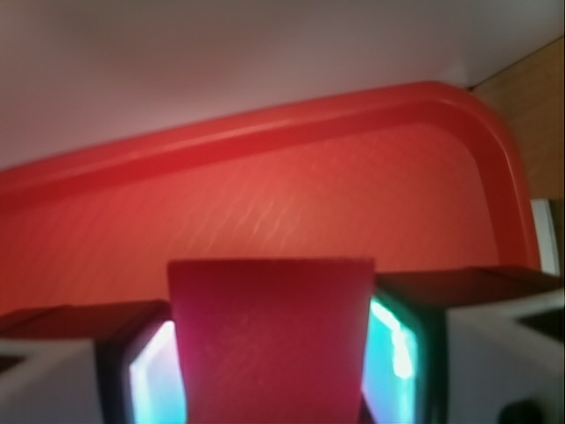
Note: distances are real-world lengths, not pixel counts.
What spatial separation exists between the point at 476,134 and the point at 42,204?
24.4cm

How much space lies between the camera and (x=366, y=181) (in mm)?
164

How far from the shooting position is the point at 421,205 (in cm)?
16.6

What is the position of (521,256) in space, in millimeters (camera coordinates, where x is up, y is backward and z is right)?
(-24, -158, 147)

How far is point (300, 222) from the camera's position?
0.16 m

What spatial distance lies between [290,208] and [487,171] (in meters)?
0.12

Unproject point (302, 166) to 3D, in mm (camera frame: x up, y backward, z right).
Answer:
(27, -160, 18)

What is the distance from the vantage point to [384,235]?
0.538 feet

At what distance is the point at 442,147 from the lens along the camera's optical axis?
16.8 cm

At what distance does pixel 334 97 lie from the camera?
15.2cm

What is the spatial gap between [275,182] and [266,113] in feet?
0.12

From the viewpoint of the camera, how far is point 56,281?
14.5cm

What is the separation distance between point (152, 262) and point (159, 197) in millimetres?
34

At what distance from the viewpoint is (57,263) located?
145 millimetres

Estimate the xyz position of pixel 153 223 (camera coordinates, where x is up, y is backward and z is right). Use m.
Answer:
(-0.004, -0.151, -0.060)

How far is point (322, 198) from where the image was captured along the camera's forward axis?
0.16 m

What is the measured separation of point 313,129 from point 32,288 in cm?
17.0

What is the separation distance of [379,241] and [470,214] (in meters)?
0.06
